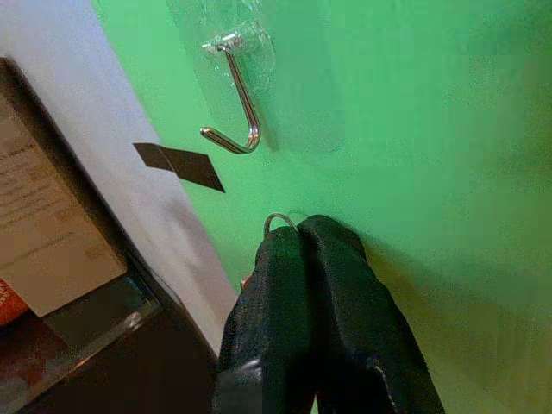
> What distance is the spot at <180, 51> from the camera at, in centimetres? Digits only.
11.2
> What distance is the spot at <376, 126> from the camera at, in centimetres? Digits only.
7.2
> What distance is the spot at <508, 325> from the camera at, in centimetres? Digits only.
7.4
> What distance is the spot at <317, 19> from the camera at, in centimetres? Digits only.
6.8
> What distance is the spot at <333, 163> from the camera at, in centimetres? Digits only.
8.7
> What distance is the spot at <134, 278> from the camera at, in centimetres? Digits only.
64.5
